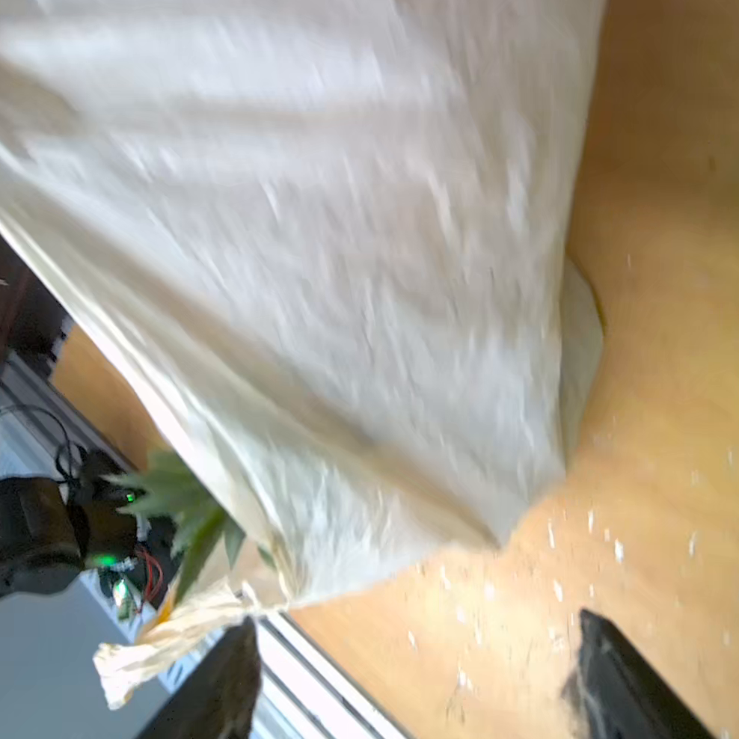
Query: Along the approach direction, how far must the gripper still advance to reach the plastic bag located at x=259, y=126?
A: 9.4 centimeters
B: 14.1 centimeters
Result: A
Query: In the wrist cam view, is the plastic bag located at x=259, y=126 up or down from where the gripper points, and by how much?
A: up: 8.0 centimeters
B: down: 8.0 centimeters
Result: A
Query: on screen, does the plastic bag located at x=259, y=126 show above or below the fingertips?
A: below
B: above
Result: B
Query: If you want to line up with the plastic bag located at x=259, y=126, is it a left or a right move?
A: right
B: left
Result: B
